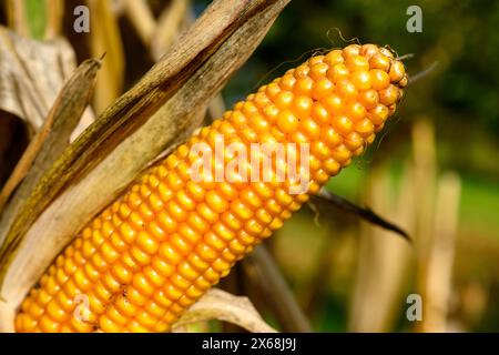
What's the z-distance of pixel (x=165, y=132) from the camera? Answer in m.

That's 0.388 meters.

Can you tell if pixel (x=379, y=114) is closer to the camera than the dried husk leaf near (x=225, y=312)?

yes

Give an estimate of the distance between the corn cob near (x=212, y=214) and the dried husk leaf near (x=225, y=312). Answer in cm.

Best guess: 6.1 centimeters.

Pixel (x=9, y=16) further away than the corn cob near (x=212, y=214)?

yes

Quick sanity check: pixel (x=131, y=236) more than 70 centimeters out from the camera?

no

